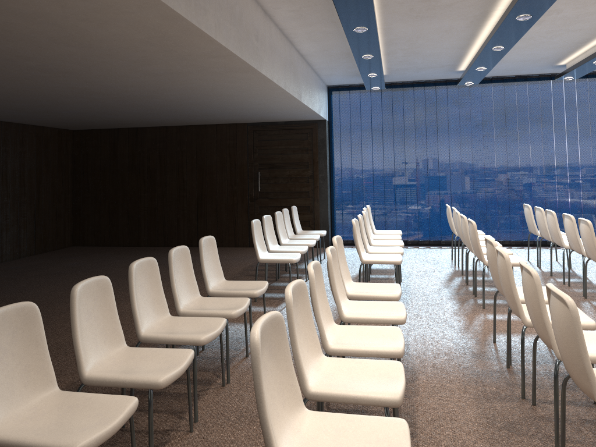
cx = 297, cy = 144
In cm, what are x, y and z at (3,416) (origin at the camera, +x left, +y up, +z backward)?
(119, -110, -206)

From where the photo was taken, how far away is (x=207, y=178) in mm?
10247

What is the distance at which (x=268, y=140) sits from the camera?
10.1 metres

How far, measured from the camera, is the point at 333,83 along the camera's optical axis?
987cm

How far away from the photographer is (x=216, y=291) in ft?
14.0

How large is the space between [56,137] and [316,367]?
368 inches

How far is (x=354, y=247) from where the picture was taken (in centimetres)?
977

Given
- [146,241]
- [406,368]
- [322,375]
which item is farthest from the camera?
[146,241]

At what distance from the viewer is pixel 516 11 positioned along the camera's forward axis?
4840 mm

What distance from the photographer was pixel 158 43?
3922 mm

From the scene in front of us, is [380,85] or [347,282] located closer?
[347,282]

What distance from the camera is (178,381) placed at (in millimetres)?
3577

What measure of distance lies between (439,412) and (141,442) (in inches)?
67.5

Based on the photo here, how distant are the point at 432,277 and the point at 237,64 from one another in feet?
13.3

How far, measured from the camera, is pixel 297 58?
23.3 feet

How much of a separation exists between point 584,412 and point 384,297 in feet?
4.82

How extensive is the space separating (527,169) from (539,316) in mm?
7204

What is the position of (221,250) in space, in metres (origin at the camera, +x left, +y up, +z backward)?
(1.45, -2.01, -9.70)

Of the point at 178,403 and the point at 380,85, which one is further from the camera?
the point at 380,85

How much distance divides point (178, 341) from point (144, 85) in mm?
3418

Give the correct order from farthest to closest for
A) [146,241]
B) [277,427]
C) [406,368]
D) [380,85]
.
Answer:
[146,241] > [380,85] > [406,368] > [277,427]

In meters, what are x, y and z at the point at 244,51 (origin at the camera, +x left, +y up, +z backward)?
(0.48, 0.84, -4.58)

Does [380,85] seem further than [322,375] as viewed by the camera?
Yes
